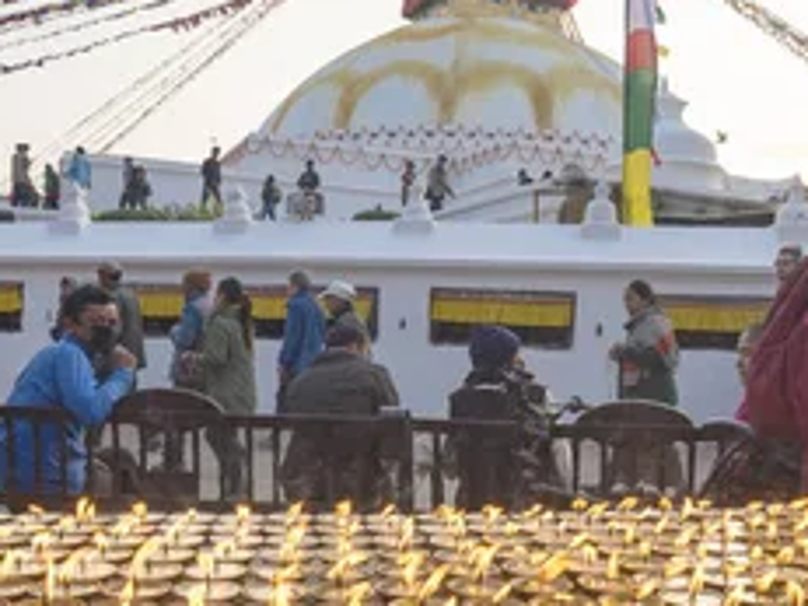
Guess how far the person in blue jacket near [68, 394] is from the lens. Use meters. Format: JSON
=> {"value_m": 4.91}
